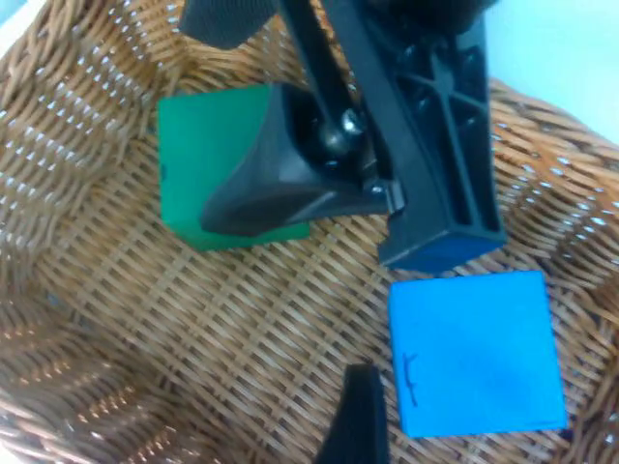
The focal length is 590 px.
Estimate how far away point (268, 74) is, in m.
0.269
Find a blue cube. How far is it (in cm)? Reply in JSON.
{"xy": [475, 352], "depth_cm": 18.9}
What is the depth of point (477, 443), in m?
0.231
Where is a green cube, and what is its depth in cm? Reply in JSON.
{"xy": [208, 159], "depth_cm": 21.7}
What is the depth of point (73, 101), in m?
0.253
